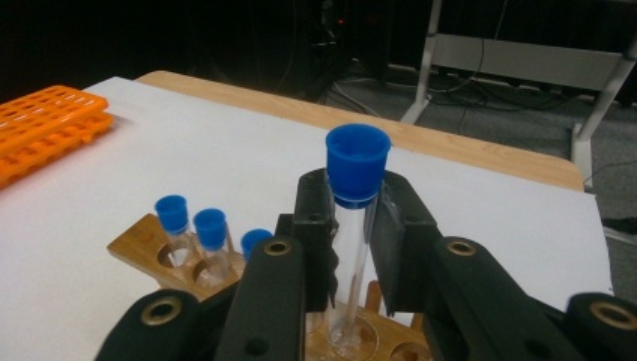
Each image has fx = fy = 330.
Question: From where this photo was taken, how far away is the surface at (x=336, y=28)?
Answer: ~1.99 m

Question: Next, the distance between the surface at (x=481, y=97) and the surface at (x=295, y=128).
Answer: ~1.69 m

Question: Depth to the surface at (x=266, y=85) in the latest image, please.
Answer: ~1.71 m

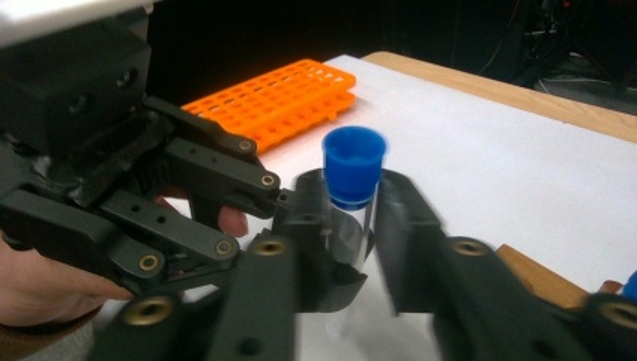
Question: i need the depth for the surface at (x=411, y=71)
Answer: ~0.58 m

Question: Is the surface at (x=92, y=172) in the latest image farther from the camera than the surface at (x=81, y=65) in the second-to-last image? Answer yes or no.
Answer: No

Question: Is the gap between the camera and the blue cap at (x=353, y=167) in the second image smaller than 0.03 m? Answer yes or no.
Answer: No

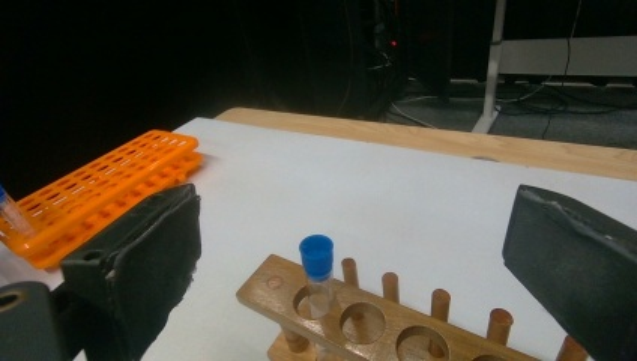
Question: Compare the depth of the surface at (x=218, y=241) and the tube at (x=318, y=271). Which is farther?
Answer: The surface at (x=218, y=241)

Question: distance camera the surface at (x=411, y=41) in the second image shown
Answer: ~1.57 m

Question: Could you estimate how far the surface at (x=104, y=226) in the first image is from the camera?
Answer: ~0.34 m

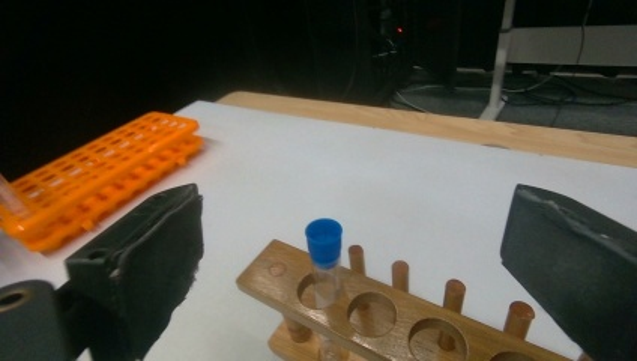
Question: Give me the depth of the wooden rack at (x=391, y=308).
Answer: ~0.16 m

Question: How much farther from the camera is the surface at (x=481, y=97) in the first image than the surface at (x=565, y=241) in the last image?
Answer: 1.75 m

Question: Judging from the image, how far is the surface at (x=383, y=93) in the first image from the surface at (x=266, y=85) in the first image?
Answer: ~0.68 m

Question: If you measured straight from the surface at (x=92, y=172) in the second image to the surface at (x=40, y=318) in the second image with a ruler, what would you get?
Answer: ~0.10 m

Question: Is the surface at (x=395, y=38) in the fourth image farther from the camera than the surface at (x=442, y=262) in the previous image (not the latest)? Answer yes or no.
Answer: Yes

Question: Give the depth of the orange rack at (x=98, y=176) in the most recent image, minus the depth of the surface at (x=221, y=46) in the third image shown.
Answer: -1.12 m

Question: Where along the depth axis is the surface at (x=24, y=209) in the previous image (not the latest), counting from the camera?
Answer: ~0.39 m

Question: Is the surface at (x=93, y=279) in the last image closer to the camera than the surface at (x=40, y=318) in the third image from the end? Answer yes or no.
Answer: Yes

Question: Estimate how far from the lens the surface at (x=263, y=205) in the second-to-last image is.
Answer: ~0.40 m

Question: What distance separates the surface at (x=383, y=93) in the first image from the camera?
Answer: ~1.89 m

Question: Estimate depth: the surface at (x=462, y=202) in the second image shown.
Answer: ~0.30 m

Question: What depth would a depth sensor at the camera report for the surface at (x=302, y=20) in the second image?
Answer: ~1.26 m

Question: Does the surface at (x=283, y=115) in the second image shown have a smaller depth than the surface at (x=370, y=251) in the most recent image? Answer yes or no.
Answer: No

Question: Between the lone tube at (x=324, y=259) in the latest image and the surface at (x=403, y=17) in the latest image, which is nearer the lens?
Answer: The lone tube at (x=324, y=259) in the latest image

